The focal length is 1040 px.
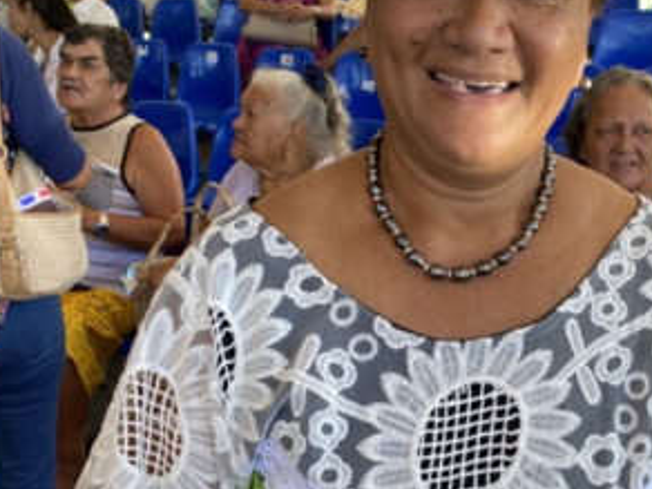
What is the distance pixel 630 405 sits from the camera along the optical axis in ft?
3.22

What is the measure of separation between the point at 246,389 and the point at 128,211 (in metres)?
2.60

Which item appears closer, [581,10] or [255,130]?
[581,10]

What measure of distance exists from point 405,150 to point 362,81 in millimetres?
4610

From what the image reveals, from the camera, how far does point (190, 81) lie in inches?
261

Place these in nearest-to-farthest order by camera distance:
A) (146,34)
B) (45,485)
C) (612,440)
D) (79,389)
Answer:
(612,440) → (45,485) → (79,389) → (146,34)

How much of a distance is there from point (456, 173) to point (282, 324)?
23 centimetres

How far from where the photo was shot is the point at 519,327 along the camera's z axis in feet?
3.29

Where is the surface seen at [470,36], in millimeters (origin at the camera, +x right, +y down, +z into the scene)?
(133, -192, 955)

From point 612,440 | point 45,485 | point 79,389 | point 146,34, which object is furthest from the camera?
point 146,34

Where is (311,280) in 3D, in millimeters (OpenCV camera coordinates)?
(-13, 35, 1020)

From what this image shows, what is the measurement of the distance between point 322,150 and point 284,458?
245 cm

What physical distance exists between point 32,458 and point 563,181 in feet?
5.80

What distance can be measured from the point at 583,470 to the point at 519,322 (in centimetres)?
15

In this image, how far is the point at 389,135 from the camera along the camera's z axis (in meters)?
1.08

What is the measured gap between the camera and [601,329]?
99 centimetres

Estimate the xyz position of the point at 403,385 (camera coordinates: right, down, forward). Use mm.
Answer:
(74, 134, 993)

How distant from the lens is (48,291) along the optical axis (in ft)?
7.31

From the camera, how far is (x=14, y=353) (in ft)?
7.64

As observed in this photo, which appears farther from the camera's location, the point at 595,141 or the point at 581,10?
the point at 595,141

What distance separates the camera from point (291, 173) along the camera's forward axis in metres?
3.38

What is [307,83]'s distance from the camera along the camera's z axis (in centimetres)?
343
